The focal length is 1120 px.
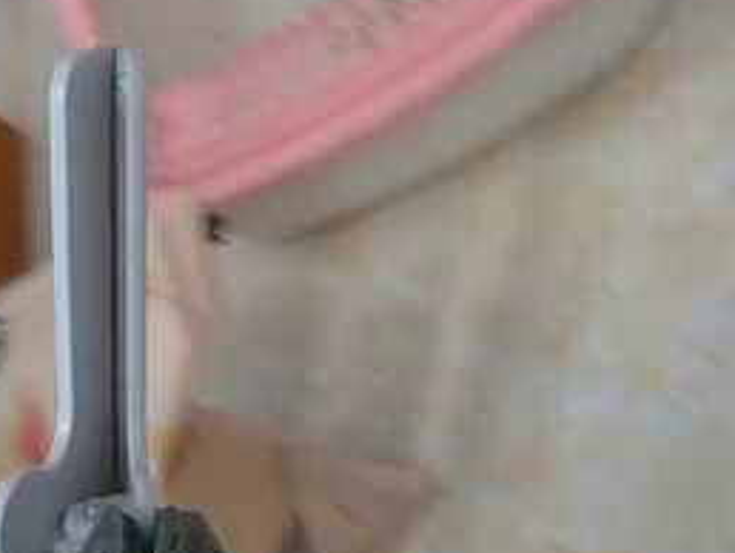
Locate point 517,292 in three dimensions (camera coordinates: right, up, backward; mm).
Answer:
(59, -7, -465)

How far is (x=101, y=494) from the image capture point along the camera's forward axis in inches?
5.96

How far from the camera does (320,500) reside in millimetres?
415

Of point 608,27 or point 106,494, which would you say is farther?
point 608,27

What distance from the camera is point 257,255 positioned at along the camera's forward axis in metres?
0.550

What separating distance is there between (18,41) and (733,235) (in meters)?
0.519

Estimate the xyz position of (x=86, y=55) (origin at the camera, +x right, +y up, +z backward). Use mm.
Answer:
(-37, 29, -147)

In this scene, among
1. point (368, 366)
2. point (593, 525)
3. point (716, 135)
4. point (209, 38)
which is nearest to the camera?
point (593, 525)

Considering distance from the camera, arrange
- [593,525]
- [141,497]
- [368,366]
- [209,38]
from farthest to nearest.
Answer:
[209,38] → [368,366] → [593,525] → [141,497]

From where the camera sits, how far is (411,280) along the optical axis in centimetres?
49.5

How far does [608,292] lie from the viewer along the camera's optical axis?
444mm

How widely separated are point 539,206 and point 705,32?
0.091 metres

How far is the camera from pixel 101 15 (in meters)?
0.520

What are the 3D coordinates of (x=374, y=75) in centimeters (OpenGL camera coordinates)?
(0.1, 7.5, -43.3)

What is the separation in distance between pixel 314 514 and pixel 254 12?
1.047 feet

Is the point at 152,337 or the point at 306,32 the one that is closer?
the point at 152,337

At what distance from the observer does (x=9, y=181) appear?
2.186 ft

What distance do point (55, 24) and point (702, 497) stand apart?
534 millimetres

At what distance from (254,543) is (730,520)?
0.159m

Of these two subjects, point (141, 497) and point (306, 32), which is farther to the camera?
point (306, 32)

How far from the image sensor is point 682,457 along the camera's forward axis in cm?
40.3

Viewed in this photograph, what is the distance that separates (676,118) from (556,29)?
6.6 centimetres

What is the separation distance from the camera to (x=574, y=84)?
0.475 meters
